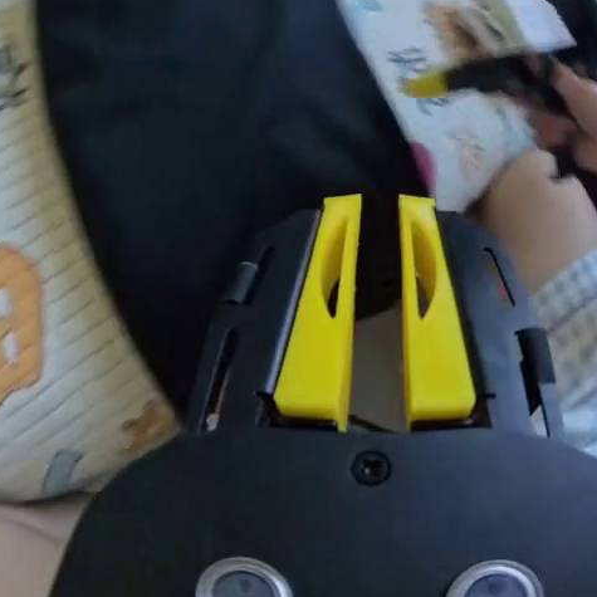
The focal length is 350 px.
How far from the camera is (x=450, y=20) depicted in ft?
1.328

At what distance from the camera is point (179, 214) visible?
0.253 metres

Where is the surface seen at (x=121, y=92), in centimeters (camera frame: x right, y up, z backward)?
(-14.9, 14.6, -23.1)

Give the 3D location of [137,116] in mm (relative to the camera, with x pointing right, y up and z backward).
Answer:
(-132, 129, -238)

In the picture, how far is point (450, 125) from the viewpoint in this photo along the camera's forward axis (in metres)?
0.378

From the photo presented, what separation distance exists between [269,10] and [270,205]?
0.669 ft

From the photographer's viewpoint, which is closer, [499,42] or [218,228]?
[218,228]

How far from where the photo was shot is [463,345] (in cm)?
7.2

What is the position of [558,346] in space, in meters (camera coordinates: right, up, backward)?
(0.251, -0.065, -0.294)

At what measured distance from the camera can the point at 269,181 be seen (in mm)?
279

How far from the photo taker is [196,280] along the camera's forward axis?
26.1 cm

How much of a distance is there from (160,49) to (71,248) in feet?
0.570

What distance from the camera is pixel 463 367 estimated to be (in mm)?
69

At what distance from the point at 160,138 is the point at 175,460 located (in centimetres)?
25.0

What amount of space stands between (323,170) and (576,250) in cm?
31.1

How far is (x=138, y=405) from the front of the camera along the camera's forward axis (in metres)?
0.256

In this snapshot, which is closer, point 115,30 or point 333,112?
point 115,30

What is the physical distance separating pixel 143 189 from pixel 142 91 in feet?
0.266

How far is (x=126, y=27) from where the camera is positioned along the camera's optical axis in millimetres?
224

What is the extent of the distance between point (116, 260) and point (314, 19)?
0.306m
